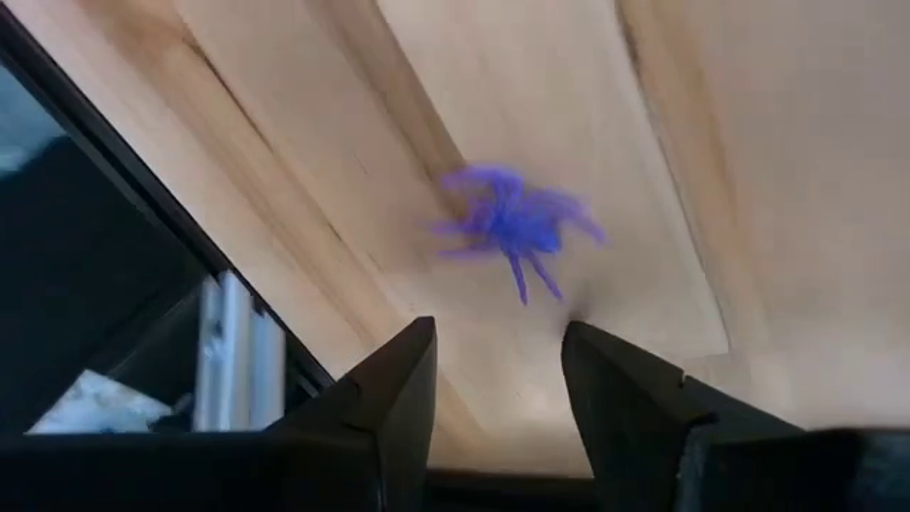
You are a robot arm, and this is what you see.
Query: How far off is the purple spider at (515, 225) from the hand's fingertips (millimetres)?
Result: 30
